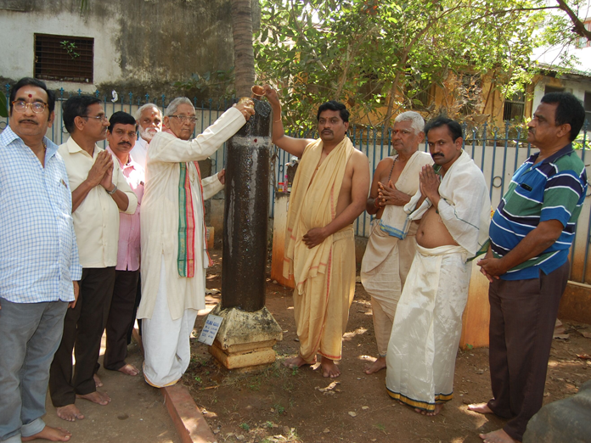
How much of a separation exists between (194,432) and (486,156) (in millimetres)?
5009

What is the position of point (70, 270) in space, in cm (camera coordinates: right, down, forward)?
(-139, 30, 294)

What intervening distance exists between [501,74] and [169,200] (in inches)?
462

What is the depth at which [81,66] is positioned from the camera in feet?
30.8

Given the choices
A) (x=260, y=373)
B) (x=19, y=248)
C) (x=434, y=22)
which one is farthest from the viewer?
(x=434, y=22)

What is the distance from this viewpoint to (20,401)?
2.73 m

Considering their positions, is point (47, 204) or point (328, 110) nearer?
point (47, 204)

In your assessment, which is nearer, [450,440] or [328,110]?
[450,440]

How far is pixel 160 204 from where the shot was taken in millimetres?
3508

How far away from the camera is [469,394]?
12.6 feet

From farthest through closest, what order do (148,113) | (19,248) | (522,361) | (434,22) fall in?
(434,22), (148,113), (522,361), (19,248)

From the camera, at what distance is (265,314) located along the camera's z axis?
3932mm

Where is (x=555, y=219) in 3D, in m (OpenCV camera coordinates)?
(1.55, -0.01, 2.84)

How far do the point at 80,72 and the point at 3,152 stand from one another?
766 centimetres

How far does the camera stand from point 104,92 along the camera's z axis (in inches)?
369

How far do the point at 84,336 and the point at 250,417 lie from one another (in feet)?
4.42

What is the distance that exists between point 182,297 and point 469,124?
11956 mm

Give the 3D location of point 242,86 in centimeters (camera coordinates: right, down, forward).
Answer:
(-51, -128, 454)

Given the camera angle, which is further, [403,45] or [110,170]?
[403,45]

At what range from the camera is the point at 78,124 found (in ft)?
10.7

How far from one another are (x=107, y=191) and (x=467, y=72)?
1245 cm

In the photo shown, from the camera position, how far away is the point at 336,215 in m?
3.95

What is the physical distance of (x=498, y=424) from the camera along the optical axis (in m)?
3.38
